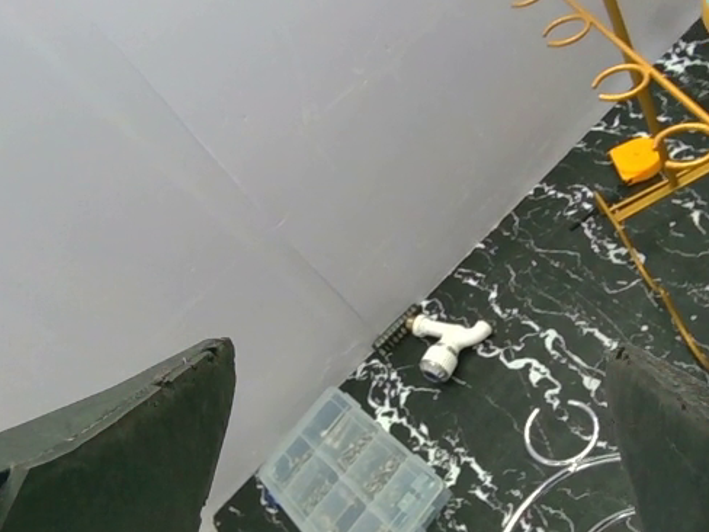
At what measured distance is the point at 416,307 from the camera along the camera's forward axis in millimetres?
805

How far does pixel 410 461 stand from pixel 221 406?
532mm

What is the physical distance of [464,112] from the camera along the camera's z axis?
72.6 centimetres

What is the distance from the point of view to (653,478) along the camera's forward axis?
113mm

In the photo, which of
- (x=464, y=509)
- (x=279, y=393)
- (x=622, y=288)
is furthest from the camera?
(x=279, y=393)

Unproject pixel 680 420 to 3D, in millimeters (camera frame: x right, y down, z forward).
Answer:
(56, 26, 101)

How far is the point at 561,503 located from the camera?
563mm

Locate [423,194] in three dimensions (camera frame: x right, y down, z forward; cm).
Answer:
(8.4, -8.5, 74.5)

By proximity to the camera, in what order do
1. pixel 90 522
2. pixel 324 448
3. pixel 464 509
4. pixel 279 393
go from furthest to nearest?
1. pixel 279 393
2. pixel 324 448
3. pixel 464 509
4. pixel 90 522

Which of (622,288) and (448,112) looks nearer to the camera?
(622,288)

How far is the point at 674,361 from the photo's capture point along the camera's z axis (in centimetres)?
58.1

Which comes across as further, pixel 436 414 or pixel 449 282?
pixel 449 282

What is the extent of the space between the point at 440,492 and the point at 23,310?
0.423 m

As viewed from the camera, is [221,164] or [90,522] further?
[221,164]

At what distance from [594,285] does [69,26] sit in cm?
55.7

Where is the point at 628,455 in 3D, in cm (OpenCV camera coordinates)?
(5.9, 4.1, 12.8)

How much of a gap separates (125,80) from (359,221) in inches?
10.97

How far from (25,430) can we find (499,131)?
0.727m

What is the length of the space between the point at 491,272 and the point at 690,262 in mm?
234

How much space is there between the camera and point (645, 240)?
678 mm

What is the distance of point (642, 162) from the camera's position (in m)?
0.722

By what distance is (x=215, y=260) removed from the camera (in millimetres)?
655

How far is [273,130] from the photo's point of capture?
62.7 cm
